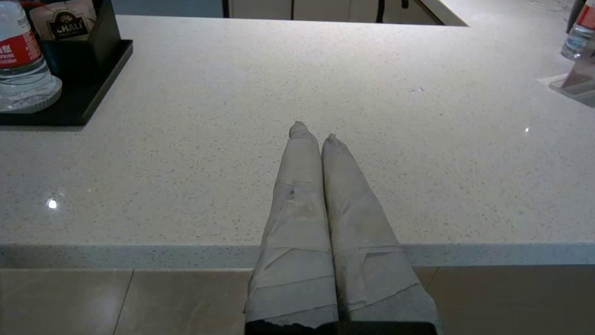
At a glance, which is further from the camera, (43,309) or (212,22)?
(43,309)

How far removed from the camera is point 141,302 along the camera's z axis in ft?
3.860

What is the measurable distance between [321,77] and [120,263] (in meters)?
0.401

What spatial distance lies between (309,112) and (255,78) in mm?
124

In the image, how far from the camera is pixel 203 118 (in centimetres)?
47.6

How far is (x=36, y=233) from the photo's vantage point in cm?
32.3

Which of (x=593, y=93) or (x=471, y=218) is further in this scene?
(x=593, y=93)

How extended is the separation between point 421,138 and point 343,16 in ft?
5.285

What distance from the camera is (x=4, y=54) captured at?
0.408 meters

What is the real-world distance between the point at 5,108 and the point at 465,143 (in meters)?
0.590

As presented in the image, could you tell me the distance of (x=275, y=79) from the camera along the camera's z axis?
56.9cm

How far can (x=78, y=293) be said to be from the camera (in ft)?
3.865

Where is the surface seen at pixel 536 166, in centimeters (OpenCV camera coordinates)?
(29.8, -0.1, 44.2)

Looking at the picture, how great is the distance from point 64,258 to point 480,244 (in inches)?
15.74

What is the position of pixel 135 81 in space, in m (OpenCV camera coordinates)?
(-0.249, -0.132, 0.540)

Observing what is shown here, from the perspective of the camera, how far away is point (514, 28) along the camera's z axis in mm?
811

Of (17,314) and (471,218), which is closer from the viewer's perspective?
(471,218)

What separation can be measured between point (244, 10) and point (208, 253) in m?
1.749

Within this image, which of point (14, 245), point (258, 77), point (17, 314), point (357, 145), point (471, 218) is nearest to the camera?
point (14, 245)

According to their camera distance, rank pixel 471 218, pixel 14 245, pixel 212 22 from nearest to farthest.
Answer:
pixel 14 245, pixel 471 218, pixel 212 22

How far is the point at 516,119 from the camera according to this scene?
0.520m

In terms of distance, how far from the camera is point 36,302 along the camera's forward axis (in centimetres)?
114.7

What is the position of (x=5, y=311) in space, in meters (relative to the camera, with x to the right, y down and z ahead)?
(-0.954, 0.471, 1.119)
